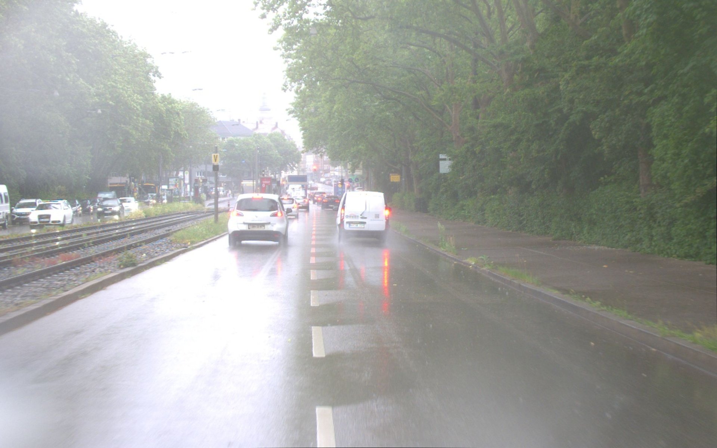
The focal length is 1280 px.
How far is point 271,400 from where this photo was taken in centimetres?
975

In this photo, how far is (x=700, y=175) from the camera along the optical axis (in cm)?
2590

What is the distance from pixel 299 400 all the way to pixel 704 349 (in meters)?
4.46

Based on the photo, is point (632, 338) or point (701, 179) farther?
point (701, 179)

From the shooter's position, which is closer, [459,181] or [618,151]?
[618,151]

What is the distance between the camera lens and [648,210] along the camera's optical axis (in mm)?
31702

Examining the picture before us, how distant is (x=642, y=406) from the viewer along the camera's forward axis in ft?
31.8

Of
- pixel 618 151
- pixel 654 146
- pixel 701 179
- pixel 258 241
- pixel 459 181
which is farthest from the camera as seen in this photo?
pixel 459 181

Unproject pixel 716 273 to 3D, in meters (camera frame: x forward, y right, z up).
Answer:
(23.15, 6.52, -0.97)

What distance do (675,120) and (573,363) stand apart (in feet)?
53.6

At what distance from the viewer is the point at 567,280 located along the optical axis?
22.6m

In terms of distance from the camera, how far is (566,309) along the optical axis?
18.2 meters

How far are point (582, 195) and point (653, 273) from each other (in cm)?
1857

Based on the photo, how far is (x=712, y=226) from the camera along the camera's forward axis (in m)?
25.9

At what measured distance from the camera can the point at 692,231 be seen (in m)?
26.6

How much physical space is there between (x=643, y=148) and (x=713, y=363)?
76.2 ft

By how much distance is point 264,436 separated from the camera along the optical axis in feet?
27.2

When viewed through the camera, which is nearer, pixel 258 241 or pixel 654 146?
pixel 654 146

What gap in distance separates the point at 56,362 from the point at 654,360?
5.79 meters

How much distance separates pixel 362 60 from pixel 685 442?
63854 mm

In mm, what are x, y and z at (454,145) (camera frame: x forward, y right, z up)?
(79351, 6079, 4591)

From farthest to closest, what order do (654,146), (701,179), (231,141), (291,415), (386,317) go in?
(231,141), (654,146), (701,179), (386,317), (291,415)

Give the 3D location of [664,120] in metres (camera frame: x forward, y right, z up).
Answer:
(28.09, 6.78, 2.16)
